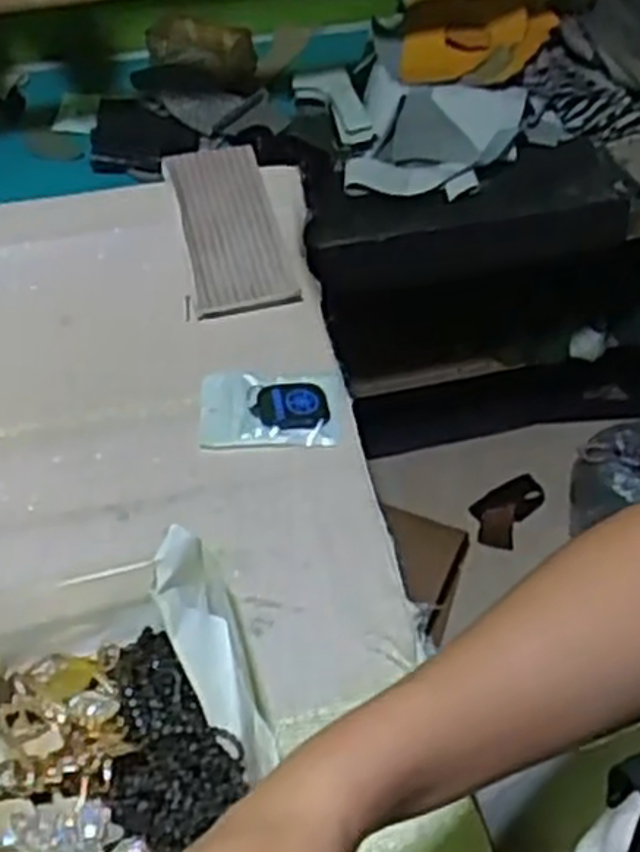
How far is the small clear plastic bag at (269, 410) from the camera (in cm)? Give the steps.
Opposite edges: (200, 409), (340, 409)
Actual size ≈ 9.9 cm
Apparent size = 340 - 200 = 140 px
Focal length ≈ 1020 px
Distance from the camera = focal length · actual size / apparent size = 1020 · 9.9 / 140 = 72.1 cm
